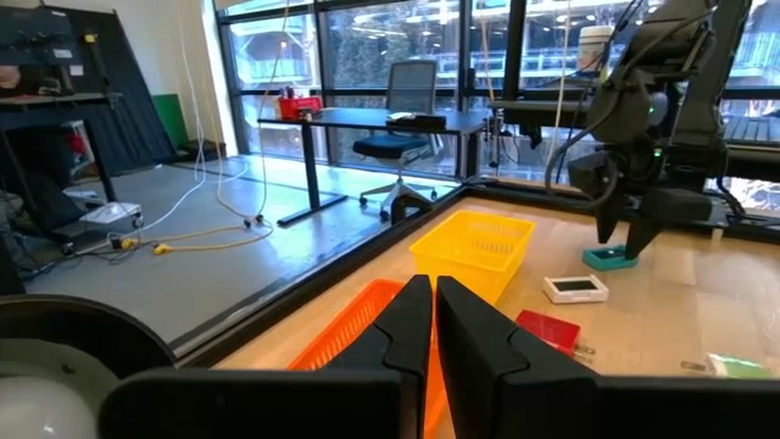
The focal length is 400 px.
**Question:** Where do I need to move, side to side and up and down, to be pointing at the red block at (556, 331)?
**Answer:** Right: 138 millimeters; down: 160 millimeters

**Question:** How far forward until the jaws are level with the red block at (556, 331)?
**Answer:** Roughly 209 millimeters

